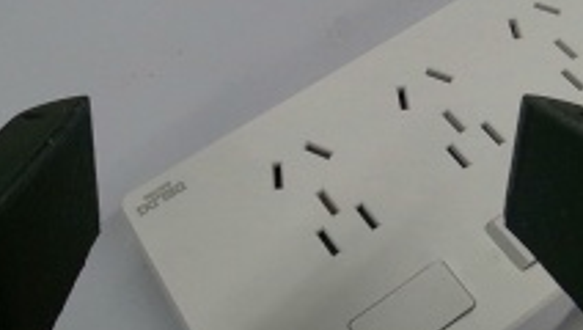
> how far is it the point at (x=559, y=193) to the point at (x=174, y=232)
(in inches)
3.9
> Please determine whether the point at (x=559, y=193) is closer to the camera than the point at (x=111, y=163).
Yes.
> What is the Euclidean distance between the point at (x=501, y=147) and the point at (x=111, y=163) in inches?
4.9
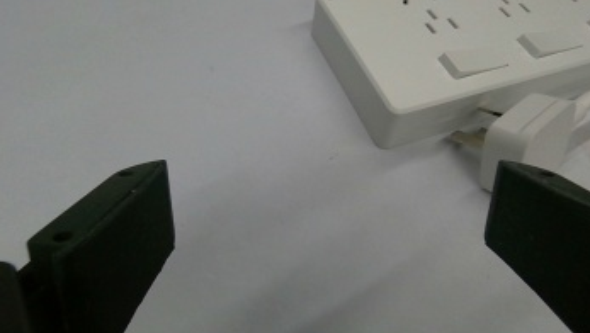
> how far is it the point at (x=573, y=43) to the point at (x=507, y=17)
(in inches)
1.3
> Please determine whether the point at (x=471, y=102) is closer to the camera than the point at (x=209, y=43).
Yes.
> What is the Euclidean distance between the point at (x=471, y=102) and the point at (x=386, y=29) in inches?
2.1
